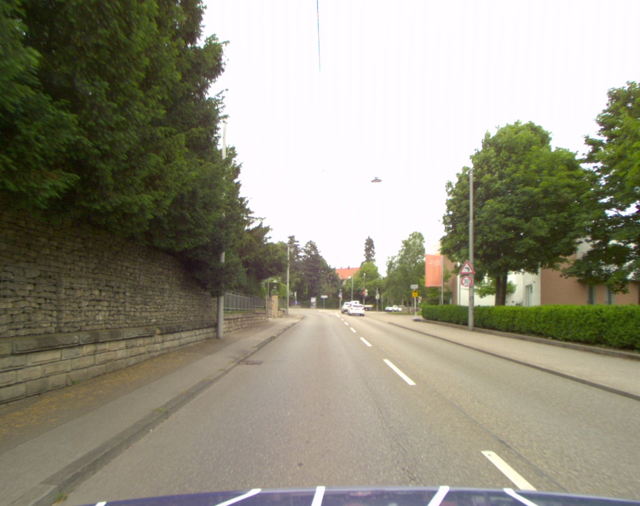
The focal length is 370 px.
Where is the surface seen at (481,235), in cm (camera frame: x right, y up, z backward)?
(927, 87, -2123)

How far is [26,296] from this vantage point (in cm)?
534

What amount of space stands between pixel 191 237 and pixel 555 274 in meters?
31.0

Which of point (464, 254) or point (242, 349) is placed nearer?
point (242, 349)

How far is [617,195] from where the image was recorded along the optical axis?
1723cm

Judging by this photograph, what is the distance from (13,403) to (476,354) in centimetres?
1202

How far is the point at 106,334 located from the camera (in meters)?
7.11

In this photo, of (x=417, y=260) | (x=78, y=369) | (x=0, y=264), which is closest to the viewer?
(x=0, y=264)

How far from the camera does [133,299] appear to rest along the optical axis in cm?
818

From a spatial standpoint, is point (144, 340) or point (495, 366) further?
point (495, 366)

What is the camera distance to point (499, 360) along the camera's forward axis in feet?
34.3

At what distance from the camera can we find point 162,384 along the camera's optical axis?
22.1 feet

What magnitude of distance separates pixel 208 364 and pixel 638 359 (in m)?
11.5

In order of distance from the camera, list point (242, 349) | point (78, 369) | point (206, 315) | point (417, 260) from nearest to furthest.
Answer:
point (78, 369) → point (242, 349) → point (206, 315) → point (417, 260)

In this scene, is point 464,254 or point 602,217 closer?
point 602,217

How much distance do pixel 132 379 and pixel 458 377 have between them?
22.7ft

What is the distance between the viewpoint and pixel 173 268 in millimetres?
11020

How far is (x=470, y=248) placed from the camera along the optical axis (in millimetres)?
21534

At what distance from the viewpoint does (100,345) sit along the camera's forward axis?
6532 mm

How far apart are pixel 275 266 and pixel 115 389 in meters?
16.5

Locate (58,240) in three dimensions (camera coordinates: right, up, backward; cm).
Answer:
(-448, 19, -637)

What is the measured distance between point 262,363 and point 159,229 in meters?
4.52

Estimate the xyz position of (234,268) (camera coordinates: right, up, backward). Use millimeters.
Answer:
(-2965, -609, -12825)
